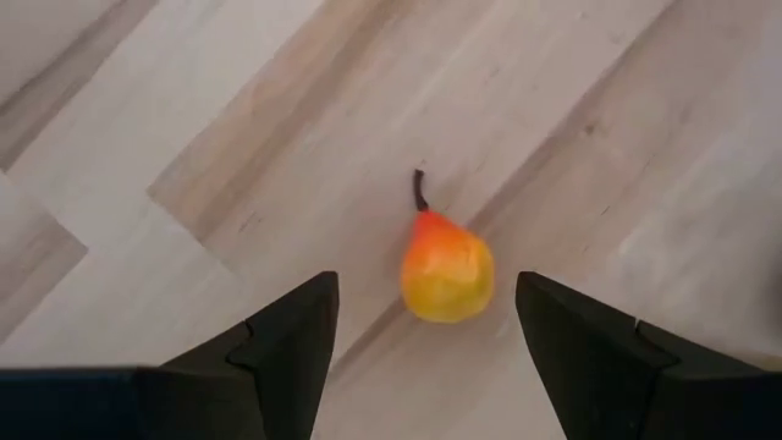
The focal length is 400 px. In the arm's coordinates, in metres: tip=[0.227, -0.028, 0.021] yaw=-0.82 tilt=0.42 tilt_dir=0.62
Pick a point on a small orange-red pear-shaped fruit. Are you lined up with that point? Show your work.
Small orange-red pear-shaped fruit: at (449, 262)
Spot straight below the gripper: (427, 290)
Error right in the picture ≈ 0.006 m
Error up in the picture ≈ 0.008 m
Picture right, in the arm's axes = (cos(yaw), sin(yaw)) = (cos(-0.82), sin(-0.82)) = (0.682, -0.731)
Picture up, in the arm's axes = (-sin(yaw), cos(yaw)) = (0.731, 0.682)
Move = error right * picture right + error up * picture up = 0.006 * (0.682, -0.731) + 0.008 * (0.731, 0.682) = (0.010, 0.001) m
New position = tip + move = (0.227, -0.028) + (0.010, 0.001) = (0.237, -0.027) m
Distance to move = sqrt(0.010^2 + 0.001^2) = 0.010 m
Lined up (within 0.02 m)? 0.010 < 0.02, so yes
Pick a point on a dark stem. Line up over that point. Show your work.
Dark stem: at (422, 205)
Spot straight below the gripper: (427, 290)
Error right in the picture ≈ 0.002 m
Error up in the picture ≈ 0.027 m
Picture right, in the arm's axes = (cos(yaw), sin(yaw)) = (cos(-0.82), sin(-0.82)) = (0.682, -0.731)
Picture up, in the arm's axes = (-sin(yaw), cos(yaw)) = (0.731, 0.682)
Move = error right * picture right + error up * picture up = 0.002 * (0.682, -0.731) + 0.027 * (0.731, 0.682) = (0.021, 0.017) m
New position = tip + move = (0.227, -0.028) + (0.021, 0.017) = (0.248, -0.011) m
Distance to move = sqrt(0.021^2 + 0.017^2) = 0.027 m
Lined up already (within 0.02 m)? 0.027 >= 0.02, so no
